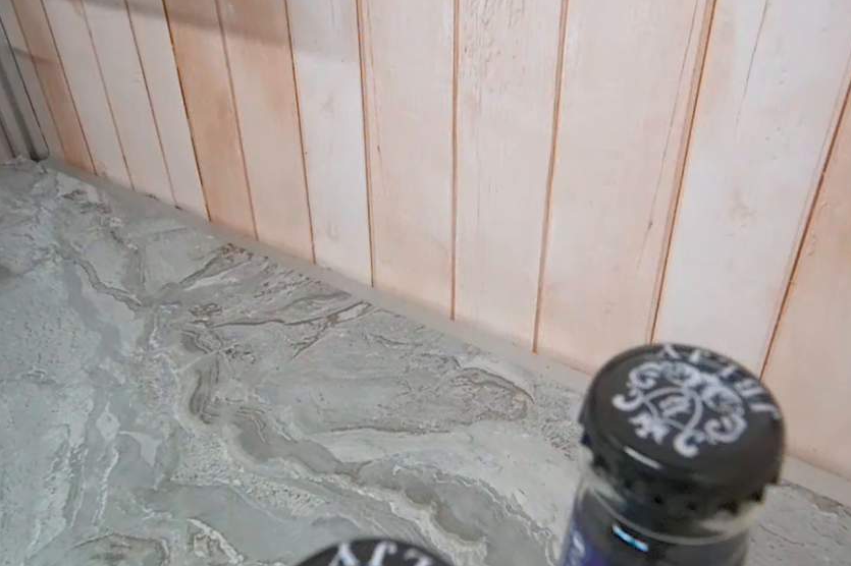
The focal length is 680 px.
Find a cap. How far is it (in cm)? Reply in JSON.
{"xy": [682, 416], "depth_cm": 9.6}
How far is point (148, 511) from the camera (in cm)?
36.6
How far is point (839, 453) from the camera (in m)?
0.363
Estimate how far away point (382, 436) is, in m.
0.398
